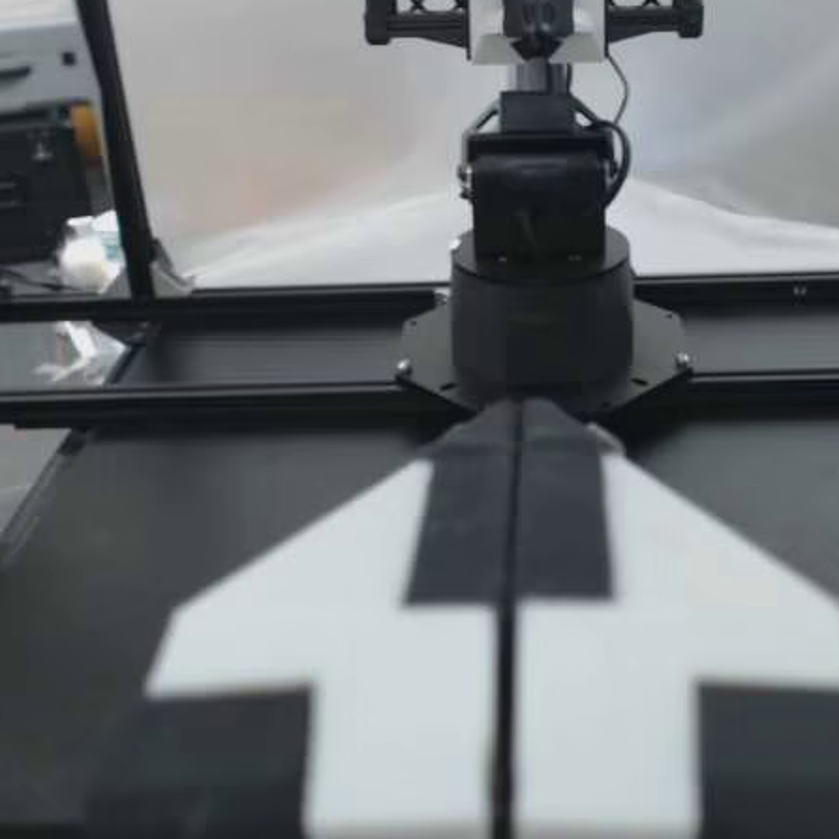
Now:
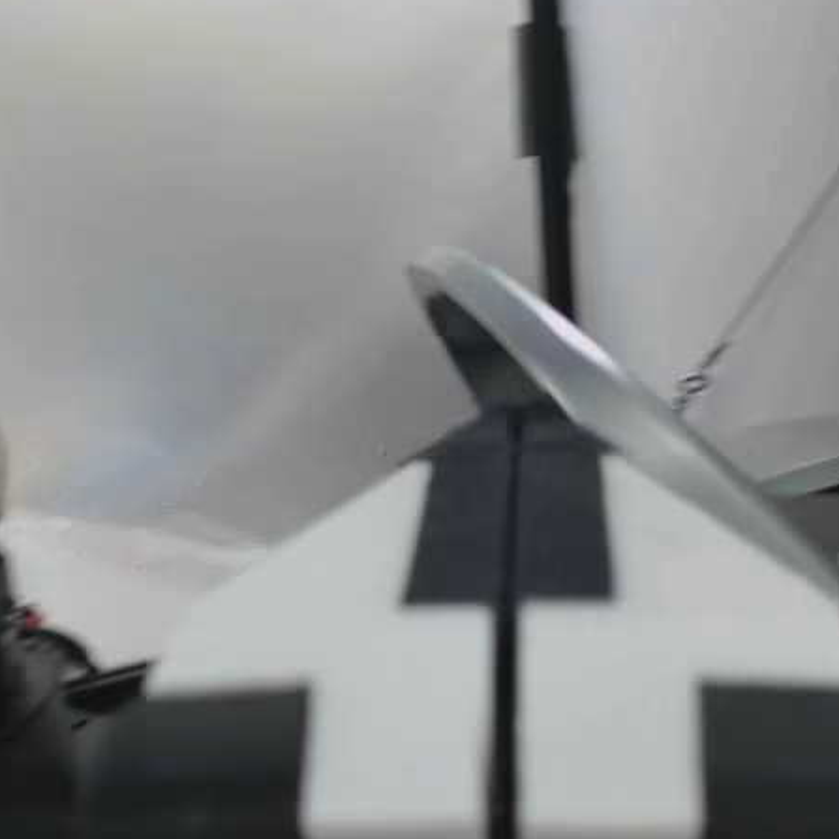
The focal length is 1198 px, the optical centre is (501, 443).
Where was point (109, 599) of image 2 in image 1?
[642, 236]
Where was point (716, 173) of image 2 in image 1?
out of view
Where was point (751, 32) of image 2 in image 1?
out of view
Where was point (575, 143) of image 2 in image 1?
out of view
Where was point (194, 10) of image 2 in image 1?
out of view
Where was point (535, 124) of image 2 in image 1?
out of view
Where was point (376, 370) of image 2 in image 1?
out of view
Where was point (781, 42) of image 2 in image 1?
out of view
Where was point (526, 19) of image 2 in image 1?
out of view
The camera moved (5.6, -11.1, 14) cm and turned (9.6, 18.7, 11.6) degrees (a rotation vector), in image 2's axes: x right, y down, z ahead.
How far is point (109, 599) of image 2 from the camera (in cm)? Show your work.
Match in image 1: (642, 236)
Lens distortion: small
With the camera's turn undone = (642, 236) rotated by (-9.6, -18.7, -11.6) degrees = (225, 453)
Shift in y = 453 - 599 = -146 px
Pixels from centre = 453 - 443 = 10 px
Depth = (focal length * move down - pixels from centre * move ahead) / shift = (1198 * (-11.1) - 10 * 14) / (-146) = (-13297.8 - 140) / (-146) = -13437.8 / (-146) = 92.0 cm
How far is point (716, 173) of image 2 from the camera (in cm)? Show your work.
Match in image 1: out of view, so can't triangulate
Depth: about 67.2 cm
